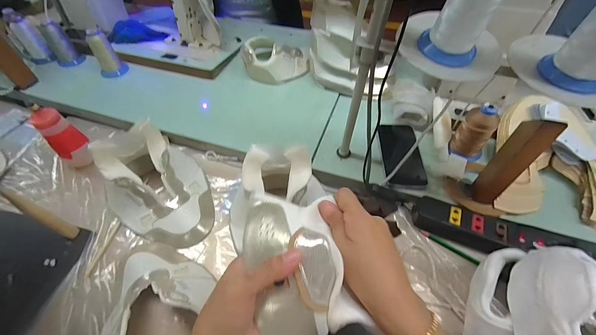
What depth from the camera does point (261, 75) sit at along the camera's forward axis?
689 mm

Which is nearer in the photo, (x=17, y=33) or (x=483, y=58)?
(x=483, y=58)

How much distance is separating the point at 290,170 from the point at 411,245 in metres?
0.245

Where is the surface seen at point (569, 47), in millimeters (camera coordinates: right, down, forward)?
(298, -132, 304)

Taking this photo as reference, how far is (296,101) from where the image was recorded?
0.681 meters

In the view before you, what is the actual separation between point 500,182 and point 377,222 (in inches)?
11.96

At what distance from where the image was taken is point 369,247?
24.6 cm

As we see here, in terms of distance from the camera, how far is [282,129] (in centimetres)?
63.8

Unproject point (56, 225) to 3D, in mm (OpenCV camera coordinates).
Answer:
(-384, 92, 440)

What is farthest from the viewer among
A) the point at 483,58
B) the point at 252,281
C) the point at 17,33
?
the point at 17,33

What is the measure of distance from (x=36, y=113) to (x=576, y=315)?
83.1 cm

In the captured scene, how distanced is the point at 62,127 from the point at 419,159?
0.697 metres

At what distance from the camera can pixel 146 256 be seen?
0.451 meters

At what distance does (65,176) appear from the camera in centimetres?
57.0

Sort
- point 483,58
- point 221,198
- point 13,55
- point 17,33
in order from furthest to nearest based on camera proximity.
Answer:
point 17,33 > point 13,55 > point 221,198 > point 483,58

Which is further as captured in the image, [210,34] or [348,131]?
[210,34]

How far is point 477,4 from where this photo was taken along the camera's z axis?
289 mm

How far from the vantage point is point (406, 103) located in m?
0.598

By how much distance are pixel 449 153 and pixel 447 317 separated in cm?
29.8

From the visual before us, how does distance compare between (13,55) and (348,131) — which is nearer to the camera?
(348,131)

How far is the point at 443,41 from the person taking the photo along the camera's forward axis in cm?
33.1

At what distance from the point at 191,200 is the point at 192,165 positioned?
0.289 ft

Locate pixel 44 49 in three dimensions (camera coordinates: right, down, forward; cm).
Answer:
(-71.5, -33.2, 78.0)
